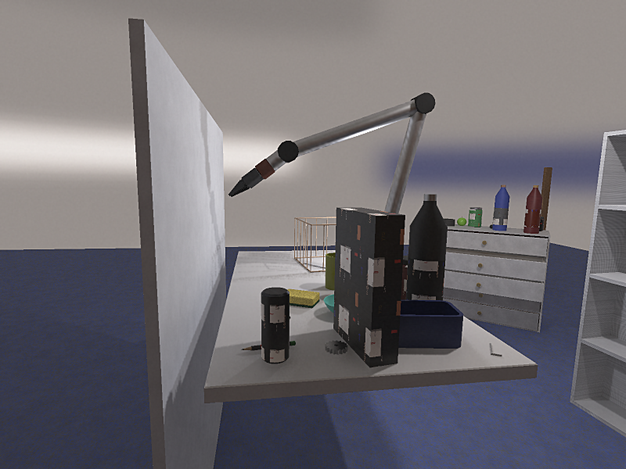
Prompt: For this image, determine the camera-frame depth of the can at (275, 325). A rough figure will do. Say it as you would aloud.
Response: Sixty-six centimetres

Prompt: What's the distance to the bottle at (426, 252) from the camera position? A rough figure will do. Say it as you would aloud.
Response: Eighty-five centimetres

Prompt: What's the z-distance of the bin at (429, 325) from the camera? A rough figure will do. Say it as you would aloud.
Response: Seventy-four centimetres

